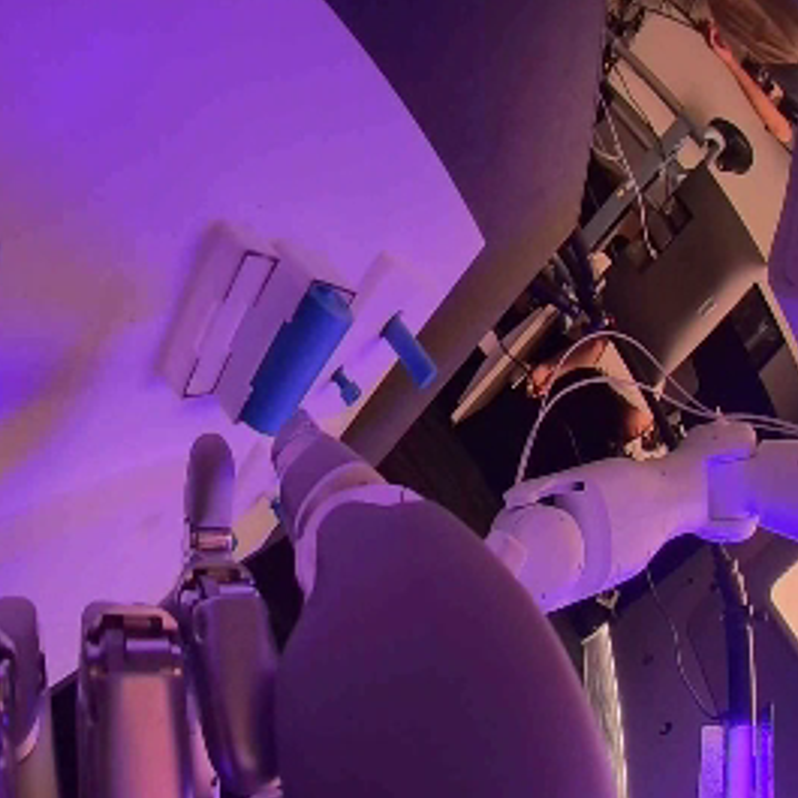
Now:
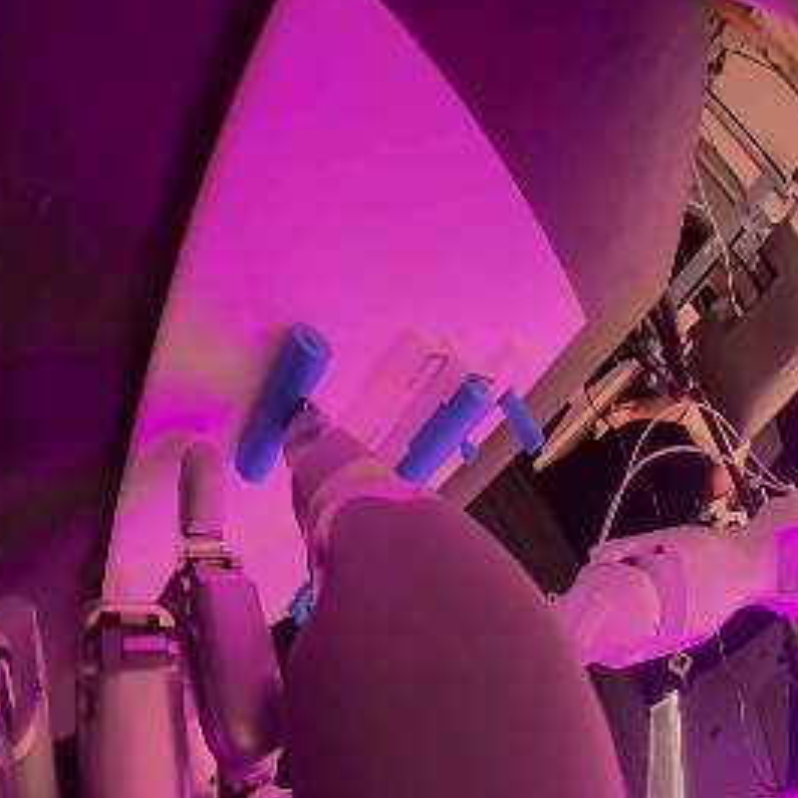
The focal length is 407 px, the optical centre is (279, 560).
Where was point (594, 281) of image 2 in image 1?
[493, 202]
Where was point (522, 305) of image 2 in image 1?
[391, 206]
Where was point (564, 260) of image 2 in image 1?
[443, 154]
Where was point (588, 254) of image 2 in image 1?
[476, 154]
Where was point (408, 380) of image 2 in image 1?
[225, 290]
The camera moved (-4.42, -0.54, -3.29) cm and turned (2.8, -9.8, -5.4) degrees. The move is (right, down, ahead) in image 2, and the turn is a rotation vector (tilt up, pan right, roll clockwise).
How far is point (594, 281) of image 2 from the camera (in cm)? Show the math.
Match in image 1: (493, 202)
Lens distortion: too large to triangulate
Depth ≈ 23.5 cm
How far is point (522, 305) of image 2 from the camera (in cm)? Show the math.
Match in image 1: (391, 206)
Lens distortion: too large to triangulate
Depth ≈ 18.9 cm
